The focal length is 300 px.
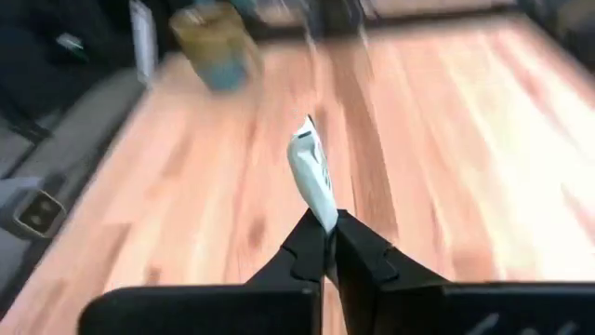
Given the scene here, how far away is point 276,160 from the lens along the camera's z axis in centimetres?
40.4

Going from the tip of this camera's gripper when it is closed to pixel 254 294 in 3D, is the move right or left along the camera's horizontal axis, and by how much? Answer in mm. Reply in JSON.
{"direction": "left", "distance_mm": 16}

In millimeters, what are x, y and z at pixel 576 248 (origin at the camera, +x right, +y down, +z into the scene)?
(256, 75, 280)

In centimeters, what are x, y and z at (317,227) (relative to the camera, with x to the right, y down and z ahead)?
(0.4, 1.7, 8.8)

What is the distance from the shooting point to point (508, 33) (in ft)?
1.84

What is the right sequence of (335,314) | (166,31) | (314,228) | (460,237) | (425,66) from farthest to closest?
(166,31) > (425,66) > (460,237) > (335,314) > (314,228)

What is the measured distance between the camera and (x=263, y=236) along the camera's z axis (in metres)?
0.33

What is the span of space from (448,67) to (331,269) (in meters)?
0.52

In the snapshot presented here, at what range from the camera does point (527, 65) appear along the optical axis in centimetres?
48.4

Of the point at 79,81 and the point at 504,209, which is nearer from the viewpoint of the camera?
the point at 504,209

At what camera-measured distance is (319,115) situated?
0.46m

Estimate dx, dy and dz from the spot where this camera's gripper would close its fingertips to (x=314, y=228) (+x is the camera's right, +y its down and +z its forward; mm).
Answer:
(-7, -1, -22)

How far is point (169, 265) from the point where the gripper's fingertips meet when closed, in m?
0.27

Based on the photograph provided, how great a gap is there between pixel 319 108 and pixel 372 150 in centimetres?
12.0

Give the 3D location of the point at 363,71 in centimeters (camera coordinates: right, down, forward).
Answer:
(10.7, -17.1, 52.8)

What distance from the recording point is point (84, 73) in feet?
2.16

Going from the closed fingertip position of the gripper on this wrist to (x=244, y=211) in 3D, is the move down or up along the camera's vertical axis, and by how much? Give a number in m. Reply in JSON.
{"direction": "down", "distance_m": 0.032}

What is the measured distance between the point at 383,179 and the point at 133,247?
0.30 m

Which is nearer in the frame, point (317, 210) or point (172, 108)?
point (317, 210)

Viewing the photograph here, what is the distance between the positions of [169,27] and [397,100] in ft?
1.57

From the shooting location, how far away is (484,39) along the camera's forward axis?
1.822 feet

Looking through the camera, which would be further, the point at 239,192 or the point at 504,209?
the point at 239,192

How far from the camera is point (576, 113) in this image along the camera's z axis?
0.40 meters

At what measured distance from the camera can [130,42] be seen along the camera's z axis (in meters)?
0.70

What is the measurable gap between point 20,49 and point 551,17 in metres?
1.01

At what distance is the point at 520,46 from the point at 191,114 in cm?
58.3

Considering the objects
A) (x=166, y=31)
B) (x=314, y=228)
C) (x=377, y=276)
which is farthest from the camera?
(x=166, y=31)
